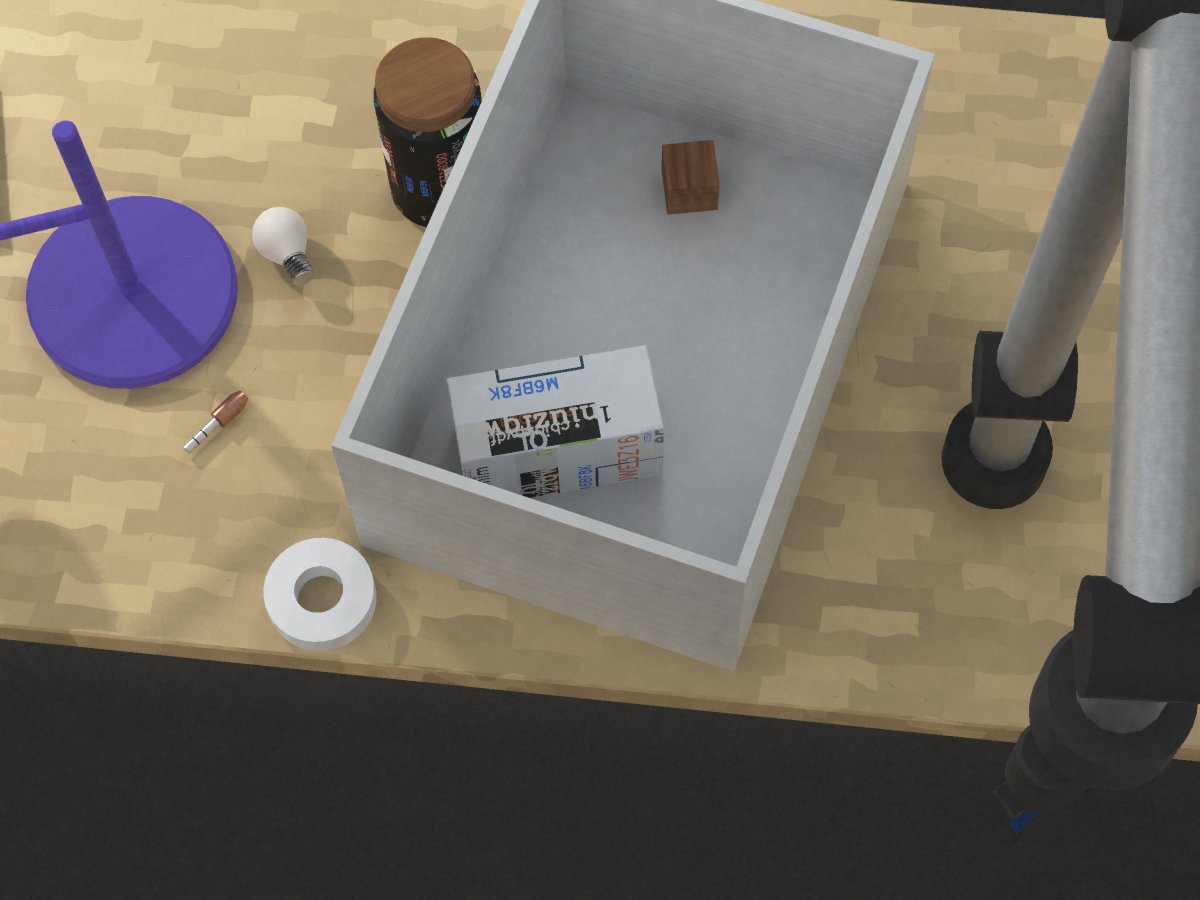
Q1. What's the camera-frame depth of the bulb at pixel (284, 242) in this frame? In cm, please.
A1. 166 cm

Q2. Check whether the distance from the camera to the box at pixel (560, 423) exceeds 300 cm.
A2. no

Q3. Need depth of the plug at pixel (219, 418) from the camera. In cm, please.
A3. 163 cm

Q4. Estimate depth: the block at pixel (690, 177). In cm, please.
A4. 167 cm

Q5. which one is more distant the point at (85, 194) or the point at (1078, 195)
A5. the point at (85, 194)

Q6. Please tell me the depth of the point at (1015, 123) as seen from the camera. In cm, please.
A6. 173 cm

